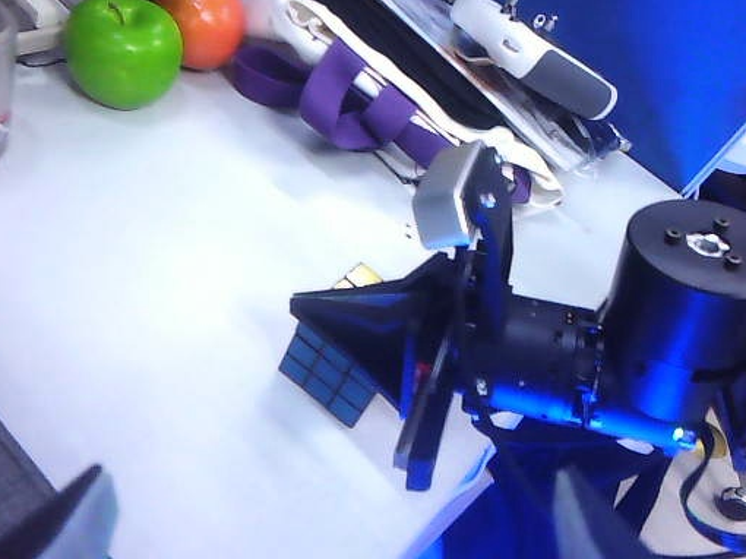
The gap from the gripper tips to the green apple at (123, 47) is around 0.432m.
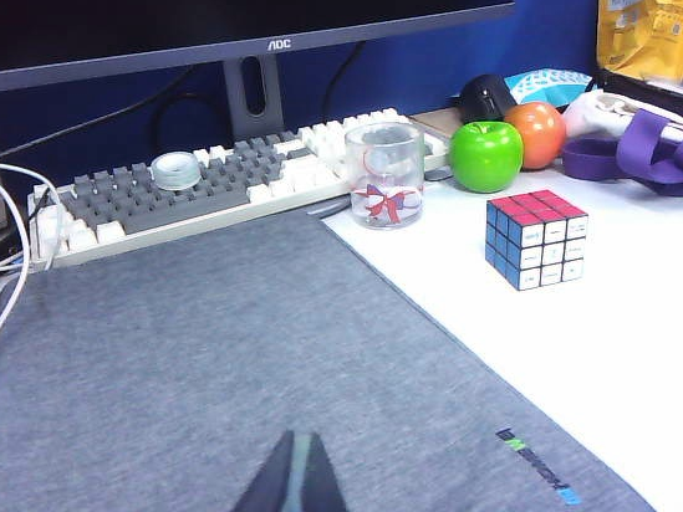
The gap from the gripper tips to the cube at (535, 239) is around 0.367m.
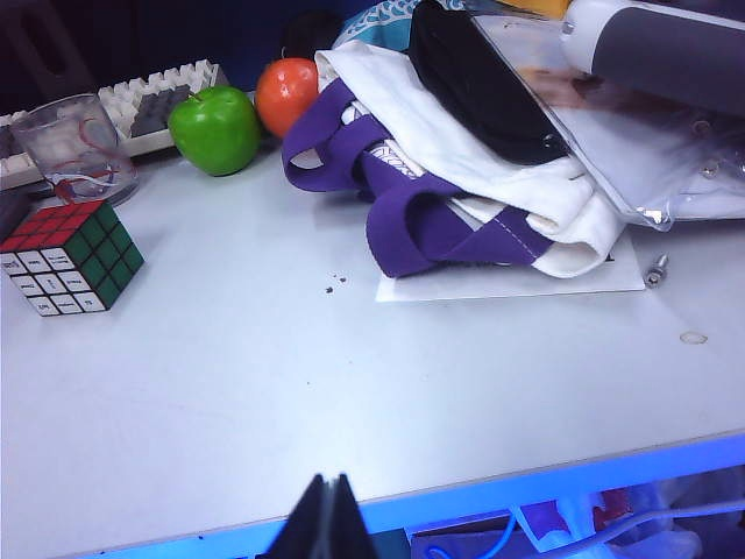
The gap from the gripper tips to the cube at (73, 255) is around 0.314m.
